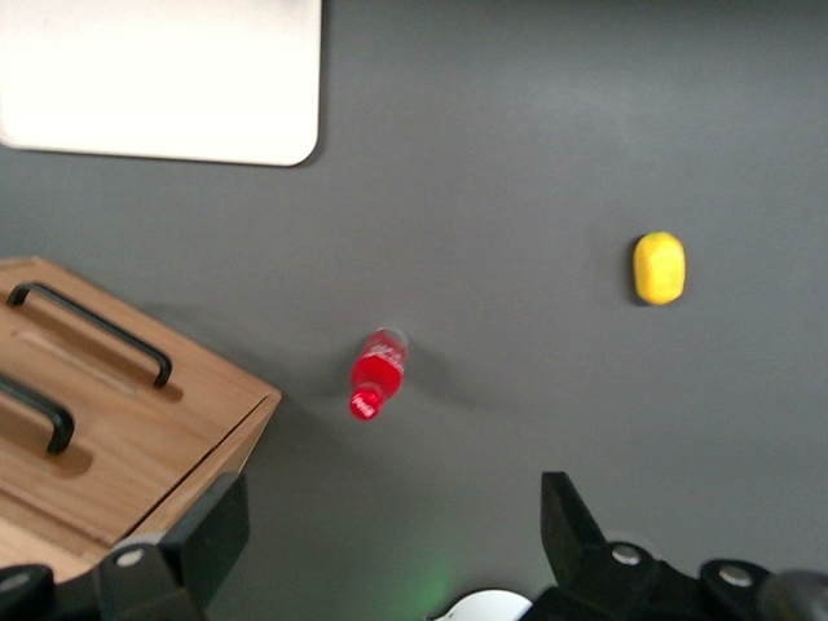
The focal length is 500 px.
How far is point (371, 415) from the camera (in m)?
0.437
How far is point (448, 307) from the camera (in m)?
0.606
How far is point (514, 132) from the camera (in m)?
0.562
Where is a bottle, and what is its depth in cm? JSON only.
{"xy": [378, 369], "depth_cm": 49.1}
